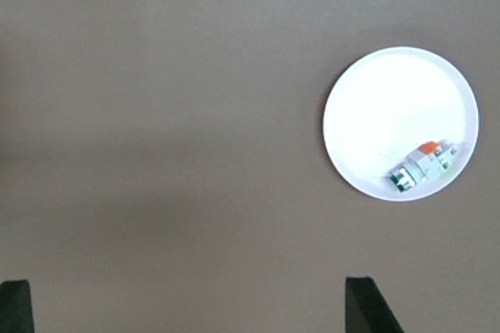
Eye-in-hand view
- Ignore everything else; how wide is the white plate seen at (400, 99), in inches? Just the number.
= 7.3
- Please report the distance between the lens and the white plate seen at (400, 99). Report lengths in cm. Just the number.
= 63.8
